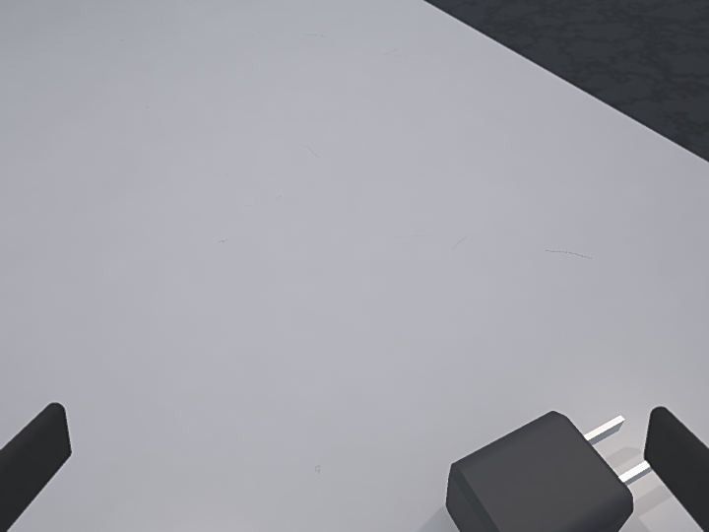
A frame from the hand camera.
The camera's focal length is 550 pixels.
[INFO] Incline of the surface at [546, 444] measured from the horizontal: 0°
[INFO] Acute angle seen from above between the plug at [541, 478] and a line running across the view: 26°
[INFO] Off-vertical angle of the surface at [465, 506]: 1°
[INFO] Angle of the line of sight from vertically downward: 45°
